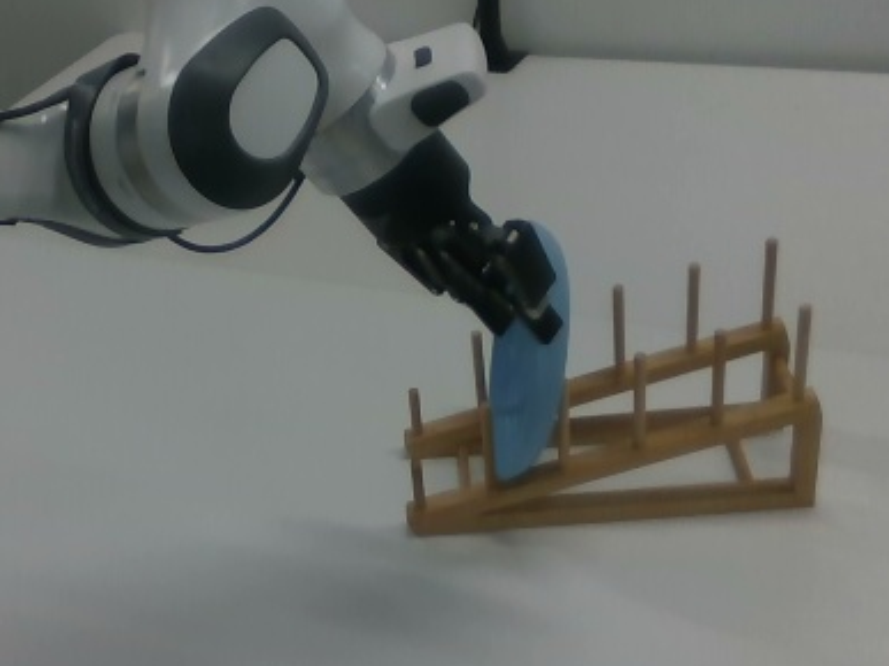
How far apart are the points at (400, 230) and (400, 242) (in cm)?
1.0
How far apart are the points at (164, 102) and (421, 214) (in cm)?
19.8
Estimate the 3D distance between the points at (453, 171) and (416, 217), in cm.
3.7
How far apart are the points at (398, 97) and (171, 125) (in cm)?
15.1
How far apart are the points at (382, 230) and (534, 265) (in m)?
0.096
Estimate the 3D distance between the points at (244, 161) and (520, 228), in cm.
20.4
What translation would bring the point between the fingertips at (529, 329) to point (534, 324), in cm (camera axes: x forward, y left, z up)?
-3.5, 0.3, 0.3
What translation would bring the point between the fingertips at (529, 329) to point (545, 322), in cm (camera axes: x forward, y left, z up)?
-4.0, -0.4, 0.4
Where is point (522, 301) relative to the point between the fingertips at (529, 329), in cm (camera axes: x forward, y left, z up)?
-6.3, 1.5, 1.7
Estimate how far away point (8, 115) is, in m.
0.782
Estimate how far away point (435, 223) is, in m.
0.852
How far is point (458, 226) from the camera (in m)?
0.859
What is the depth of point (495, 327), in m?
0.959
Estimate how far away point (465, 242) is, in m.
0.867
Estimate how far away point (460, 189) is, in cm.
85.5
